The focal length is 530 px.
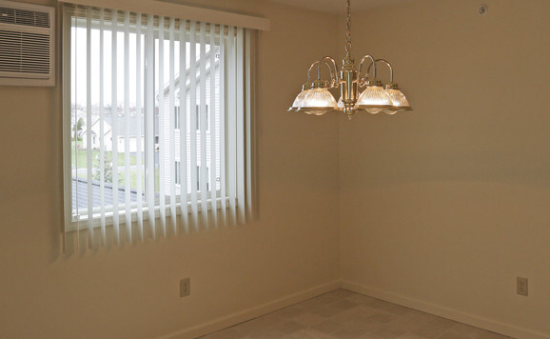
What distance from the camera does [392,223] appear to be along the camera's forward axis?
4.45m

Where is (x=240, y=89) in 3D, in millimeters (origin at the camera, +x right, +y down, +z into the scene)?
(-258, -608, 4025)

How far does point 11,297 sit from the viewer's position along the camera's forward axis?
10.3 feet

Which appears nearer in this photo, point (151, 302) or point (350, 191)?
point (151, 302)

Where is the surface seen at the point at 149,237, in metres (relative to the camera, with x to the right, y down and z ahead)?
(-0.83, 0.45, 3.68)

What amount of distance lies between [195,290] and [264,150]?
116 cm

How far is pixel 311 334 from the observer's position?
3887 mm

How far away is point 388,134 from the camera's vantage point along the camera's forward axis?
4.42m

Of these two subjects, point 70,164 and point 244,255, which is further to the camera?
point 244,255

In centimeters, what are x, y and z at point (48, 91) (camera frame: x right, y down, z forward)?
(-131, -46, 320)

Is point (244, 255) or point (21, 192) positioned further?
point (244, 255)

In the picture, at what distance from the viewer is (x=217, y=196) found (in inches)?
158

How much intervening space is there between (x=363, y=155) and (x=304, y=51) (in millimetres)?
1056

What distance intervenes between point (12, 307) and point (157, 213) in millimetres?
969

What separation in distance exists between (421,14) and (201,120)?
192 centimetres

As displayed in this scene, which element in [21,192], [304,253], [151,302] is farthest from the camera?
[304,253]

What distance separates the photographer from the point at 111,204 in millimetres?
3483

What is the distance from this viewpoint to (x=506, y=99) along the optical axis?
3.61 meters

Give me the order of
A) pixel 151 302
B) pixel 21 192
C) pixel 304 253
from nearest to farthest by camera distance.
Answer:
pixel 21 192, pixel 151 302, pixel 304 253

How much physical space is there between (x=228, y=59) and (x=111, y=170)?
119cm

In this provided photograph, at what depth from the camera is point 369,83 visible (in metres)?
2.40

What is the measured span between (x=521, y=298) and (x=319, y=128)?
212cm

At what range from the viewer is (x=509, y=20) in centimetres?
353
